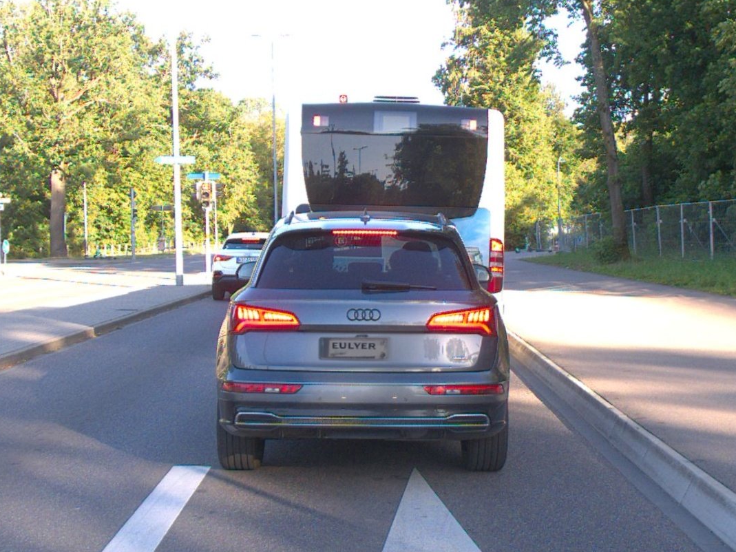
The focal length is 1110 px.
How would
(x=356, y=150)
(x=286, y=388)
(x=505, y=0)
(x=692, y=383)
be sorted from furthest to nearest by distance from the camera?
(x=505, y=0) → (x=356, y=150) → (x=692, y=383) → (x=286, y=388)

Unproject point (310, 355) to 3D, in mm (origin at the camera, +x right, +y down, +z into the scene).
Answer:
(-335, 446, 6570)

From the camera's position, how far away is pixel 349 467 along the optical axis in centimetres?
655

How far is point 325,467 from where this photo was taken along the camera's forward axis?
655 cm

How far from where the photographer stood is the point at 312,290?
6.63 meters

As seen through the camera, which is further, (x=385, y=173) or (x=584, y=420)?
(x=385, y=173)

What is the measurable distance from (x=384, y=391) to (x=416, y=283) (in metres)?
0.66

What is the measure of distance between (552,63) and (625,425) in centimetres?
3726

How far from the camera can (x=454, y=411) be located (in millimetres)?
6538

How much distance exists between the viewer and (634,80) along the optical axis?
4431 cm

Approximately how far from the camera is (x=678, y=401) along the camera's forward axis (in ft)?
29.4

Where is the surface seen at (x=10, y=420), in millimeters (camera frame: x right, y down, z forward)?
(-2913, 1120, 9213)

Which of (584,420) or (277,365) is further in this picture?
(584,420)

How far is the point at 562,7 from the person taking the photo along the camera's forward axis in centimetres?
3979

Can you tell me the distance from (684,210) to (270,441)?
115ft

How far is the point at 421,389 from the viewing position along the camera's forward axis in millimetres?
6511

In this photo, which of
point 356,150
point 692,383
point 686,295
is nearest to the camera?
point 692,383

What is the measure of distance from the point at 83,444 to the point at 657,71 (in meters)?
35.9

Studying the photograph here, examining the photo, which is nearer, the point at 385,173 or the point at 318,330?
the point at 318,330

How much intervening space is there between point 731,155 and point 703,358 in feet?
91.2

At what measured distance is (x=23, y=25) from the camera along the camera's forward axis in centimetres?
6661

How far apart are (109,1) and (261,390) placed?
201 ft

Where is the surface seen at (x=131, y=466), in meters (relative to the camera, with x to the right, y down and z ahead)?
(-1.56, 1.20, 7.42)
